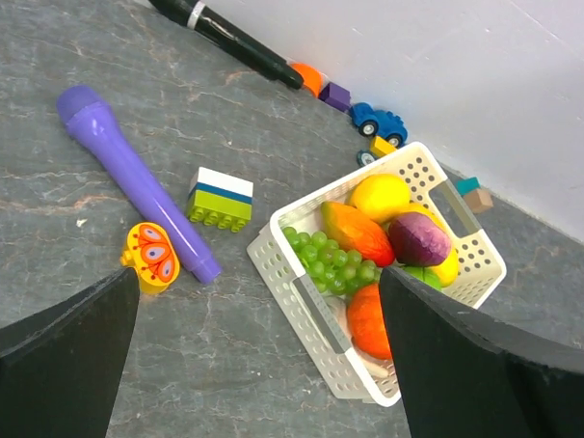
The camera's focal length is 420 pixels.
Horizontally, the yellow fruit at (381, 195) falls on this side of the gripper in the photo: right
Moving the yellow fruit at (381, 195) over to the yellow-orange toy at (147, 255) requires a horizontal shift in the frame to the left.
